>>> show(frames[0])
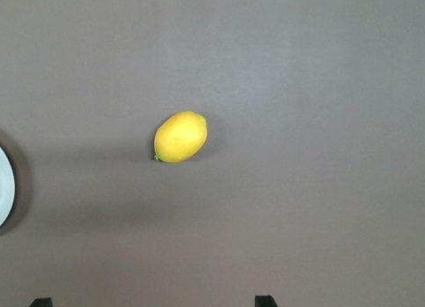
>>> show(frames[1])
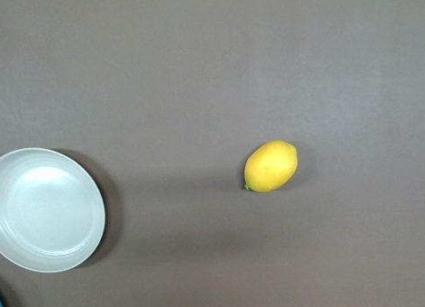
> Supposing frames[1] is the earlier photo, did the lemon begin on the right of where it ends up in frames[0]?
Yes
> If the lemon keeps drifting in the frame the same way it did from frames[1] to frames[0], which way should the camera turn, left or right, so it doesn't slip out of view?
Left
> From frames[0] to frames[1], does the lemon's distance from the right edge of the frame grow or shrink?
Shrink
